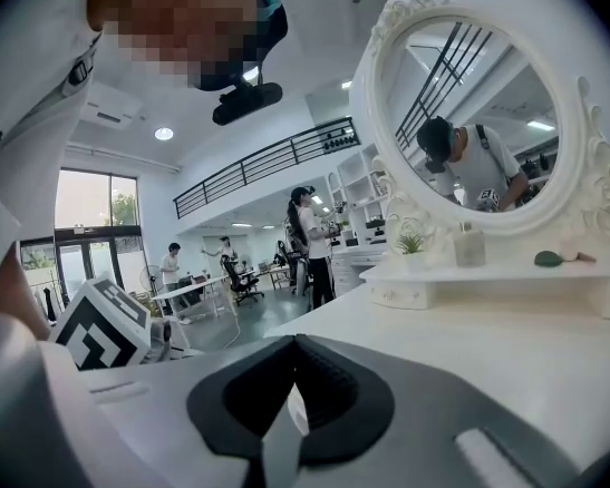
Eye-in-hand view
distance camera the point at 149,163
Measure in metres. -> 3.859 m
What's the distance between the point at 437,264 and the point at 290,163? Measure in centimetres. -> 412.7 cm
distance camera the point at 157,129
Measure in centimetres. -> 315.3 cm
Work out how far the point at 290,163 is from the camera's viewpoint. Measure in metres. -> 3.883 m
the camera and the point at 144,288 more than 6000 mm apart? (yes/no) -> No
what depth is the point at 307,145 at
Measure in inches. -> 147.1 in
